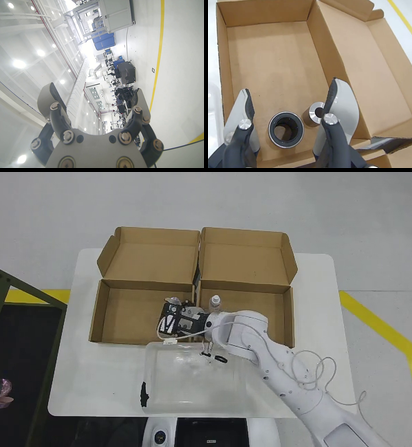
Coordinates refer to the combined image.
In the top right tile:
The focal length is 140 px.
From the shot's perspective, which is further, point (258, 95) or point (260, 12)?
point (260, 12)

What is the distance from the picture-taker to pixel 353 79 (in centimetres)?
26.2

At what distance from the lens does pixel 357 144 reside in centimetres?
21.2

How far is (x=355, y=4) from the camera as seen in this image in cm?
37.5

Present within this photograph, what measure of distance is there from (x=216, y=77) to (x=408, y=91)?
0.47 meters

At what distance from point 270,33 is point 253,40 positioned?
0.05 m

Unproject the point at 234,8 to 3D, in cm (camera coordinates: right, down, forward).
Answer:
(-16.0, -16.0, 27.3)

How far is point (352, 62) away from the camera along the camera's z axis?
286 millimetres

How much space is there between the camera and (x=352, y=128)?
0.309ft

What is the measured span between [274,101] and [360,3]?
0.34 meters

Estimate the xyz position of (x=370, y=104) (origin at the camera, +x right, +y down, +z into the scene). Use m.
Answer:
(0.109, 0.038, 0.258)

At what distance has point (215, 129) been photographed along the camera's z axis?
0.743 ft

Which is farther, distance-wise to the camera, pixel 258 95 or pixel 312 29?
pixel 312 29

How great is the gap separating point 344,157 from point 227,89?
0.716 ft

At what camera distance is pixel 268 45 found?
0.32 meters

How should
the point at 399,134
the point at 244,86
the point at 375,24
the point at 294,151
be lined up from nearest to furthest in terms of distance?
the point at 399,134 < the point at 294,151 < the point at 244,86 < the point at 375,24

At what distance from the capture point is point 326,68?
316 mm
